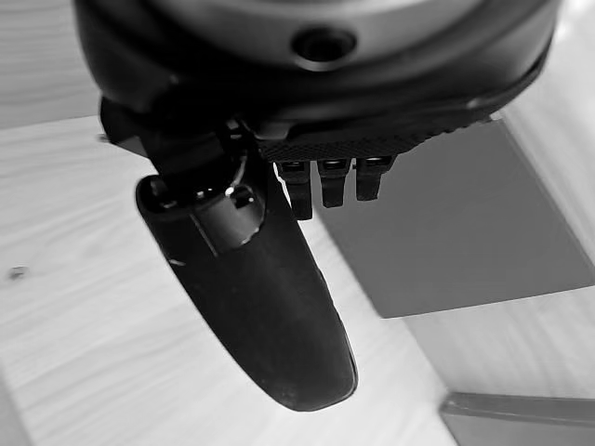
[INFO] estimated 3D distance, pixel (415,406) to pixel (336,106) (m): 0.465
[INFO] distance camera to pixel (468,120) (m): 0.061
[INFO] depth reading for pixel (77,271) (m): 0.260
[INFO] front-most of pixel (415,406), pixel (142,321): pixel (142,321)
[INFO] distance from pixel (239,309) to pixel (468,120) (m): 0.067
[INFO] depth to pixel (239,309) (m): 0.067
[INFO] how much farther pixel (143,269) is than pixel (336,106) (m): 0.231
